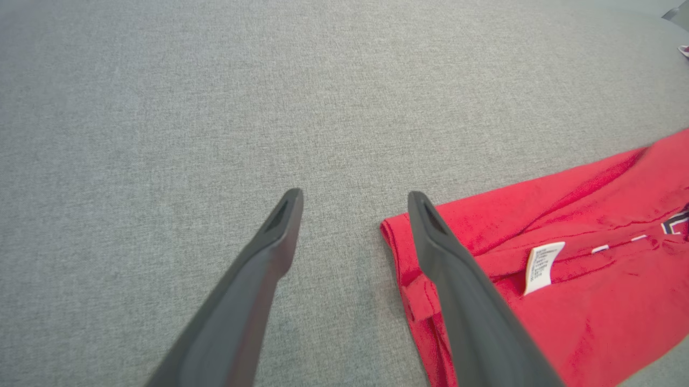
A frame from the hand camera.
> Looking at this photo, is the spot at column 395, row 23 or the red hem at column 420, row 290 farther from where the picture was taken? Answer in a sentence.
The spot at column 395, row 23 is further away.
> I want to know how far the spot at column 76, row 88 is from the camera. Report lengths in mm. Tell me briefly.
180 millimeters from the camera.
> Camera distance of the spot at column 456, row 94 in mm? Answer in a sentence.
That's 221 millimeters.
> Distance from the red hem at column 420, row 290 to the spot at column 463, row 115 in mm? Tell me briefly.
approx 143 millimeters
